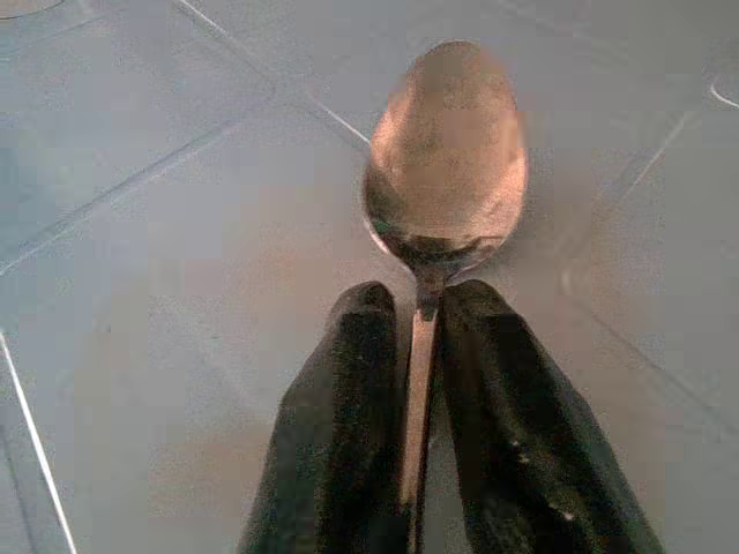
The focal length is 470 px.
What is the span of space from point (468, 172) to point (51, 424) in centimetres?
10.8

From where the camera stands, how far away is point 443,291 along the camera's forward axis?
0.099 metres

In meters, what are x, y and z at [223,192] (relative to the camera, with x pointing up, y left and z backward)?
(0.023, 0.043, -0.138)

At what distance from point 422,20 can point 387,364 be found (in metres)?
0.177

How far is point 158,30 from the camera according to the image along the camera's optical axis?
0.204 metres

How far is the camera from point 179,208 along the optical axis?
0.134 metres

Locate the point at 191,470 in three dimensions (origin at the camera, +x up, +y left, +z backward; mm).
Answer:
(-39, 35, -90)

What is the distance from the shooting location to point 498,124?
0.376 ft

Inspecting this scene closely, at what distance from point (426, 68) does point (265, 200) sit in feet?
0.187

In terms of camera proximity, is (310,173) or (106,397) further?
(310,173)

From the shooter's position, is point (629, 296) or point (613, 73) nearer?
point (629, 296)

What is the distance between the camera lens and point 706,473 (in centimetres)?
8.7

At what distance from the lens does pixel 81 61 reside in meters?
0.190

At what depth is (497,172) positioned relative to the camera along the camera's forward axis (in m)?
0.114

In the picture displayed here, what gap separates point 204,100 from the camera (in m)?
0.168

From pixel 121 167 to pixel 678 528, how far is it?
16.8 cm

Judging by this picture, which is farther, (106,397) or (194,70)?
(194,70)

